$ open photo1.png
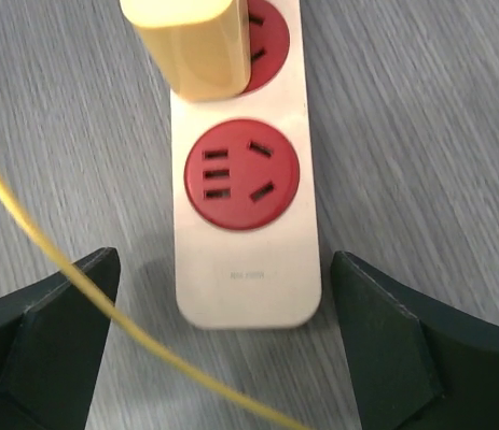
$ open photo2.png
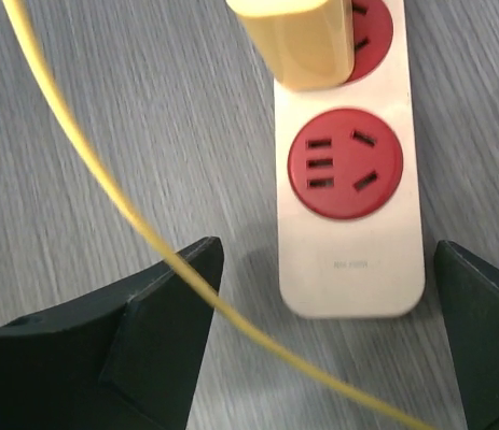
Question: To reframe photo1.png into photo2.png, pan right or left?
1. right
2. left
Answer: 2.

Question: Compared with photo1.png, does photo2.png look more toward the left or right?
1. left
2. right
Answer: 1.

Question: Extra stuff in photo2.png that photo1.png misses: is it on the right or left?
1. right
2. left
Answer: 2.

